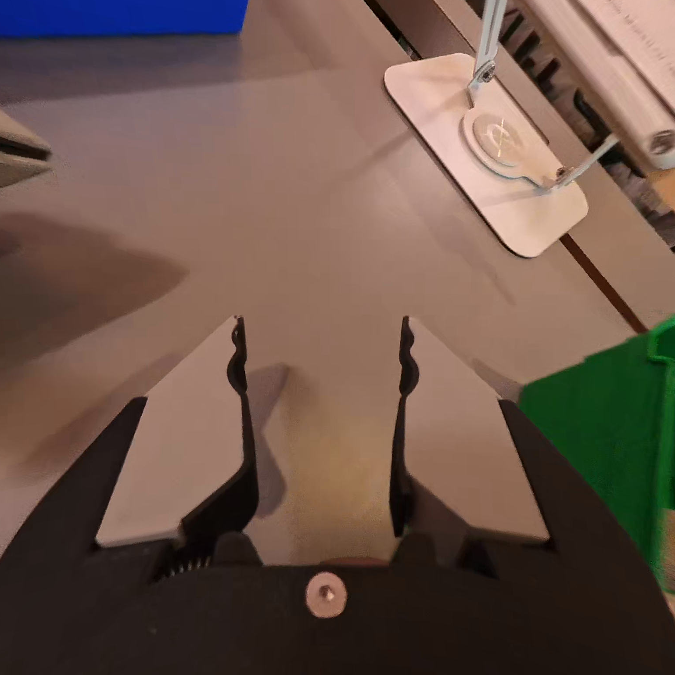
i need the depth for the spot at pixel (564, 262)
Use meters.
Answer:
0.357
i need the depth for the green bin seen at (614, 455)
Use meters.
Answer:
0.171
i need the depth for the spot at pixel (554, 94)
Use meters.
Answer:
2.301
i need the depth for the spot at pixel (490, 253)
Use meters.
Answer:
0.319
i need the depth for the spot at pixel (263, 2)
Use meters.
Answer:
0.318
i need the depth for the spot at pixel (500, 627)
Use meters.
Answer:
0.046
